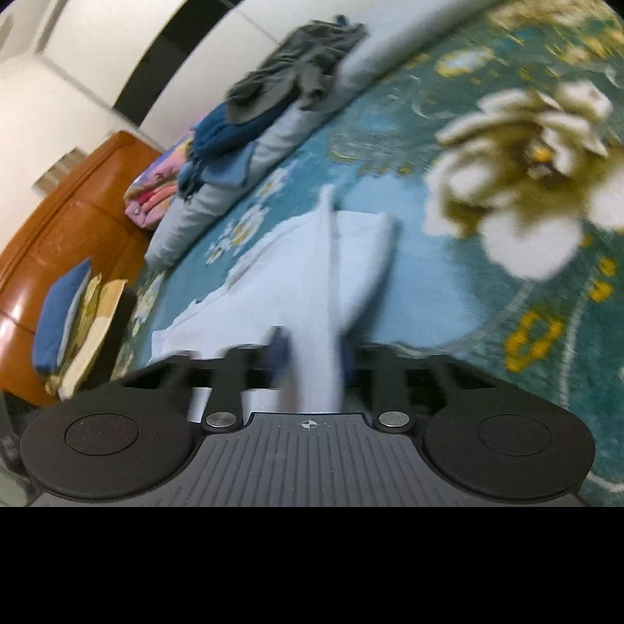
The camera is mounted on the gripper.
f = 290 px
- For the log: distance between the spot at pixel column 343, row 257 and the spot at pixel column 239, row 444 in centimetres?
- 13.2 cm
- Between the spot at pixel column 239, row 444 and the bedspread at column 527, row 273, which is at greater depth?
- the bedspread at column 527, row 273
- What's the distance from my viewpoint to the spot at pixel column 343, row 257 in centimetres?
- 17.0 cm
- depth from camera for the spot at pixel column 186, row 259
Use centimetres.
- 60.2 cm
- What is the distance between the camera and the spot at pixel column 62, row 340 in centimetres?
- 57.7 cm
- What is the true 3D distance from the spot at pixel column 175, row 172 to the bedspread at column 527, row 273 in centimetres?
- 122.3 cm
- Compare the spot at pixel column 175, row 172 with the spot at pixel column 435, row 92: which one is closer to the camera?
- the spot at pixel column 435, row 92
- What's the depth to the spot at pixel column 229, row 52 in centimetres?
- 135.8 cm
